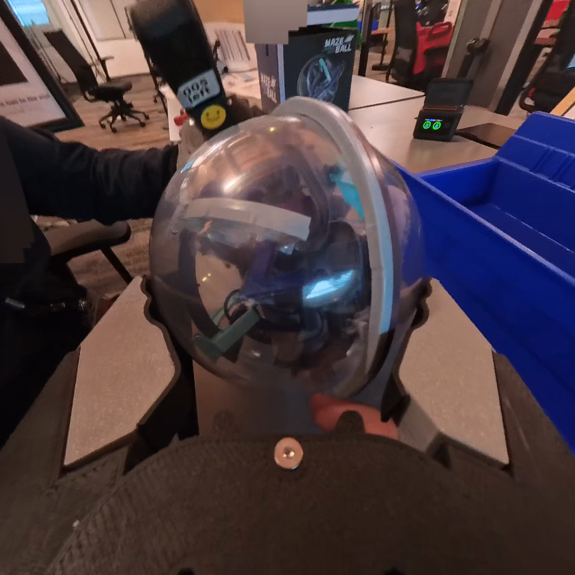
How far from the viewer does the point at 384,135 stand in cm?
53.7

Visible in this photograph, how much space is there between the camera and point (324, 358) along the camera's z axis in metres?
0.100

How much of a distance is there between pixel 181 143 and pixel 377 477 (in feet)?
0.937

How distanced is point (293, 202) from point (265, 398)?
150 mm

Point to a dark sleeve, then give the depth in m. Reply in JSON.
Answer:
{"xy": [93, 180], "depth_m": 0.340}

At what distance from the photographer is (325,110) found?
0.093 meters

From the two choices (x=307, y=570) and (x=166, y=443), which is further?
(x=166, y=443)

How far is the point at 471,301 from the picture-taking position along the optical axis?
0.176 metres

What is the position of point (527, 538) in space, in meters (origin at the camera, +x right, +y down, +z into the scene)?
(0.042, 0.044, 0.042)

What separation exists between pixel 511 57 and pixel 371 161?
90.7 centimetres

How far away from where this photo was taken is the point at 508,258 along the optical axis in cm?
13.8

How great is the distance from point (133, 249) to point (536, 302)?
1852 mm

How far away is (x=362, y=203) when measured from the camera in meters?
0.084

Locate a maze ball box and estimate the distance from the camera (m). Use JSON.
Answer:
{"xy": [311, 68], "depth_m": 0.498}

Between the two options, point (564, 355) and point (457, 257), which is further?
point (457, 257)

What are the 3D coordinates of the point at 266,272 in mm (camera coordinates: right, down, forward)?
(-8, -6, 97)

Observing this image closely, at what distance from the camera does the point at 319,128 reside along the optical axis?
0.098 metres

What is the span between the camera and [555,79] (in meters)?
1.548

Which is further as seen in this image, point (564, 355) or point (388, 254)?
point (564, 355)
